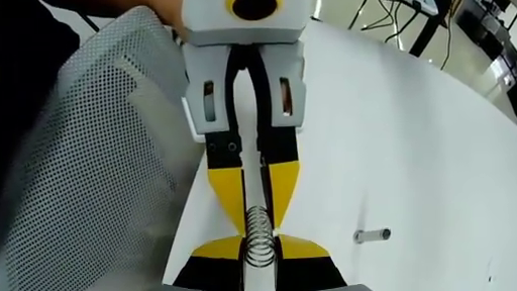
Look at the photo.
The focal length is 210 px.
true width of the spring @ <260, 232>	0.7 in.
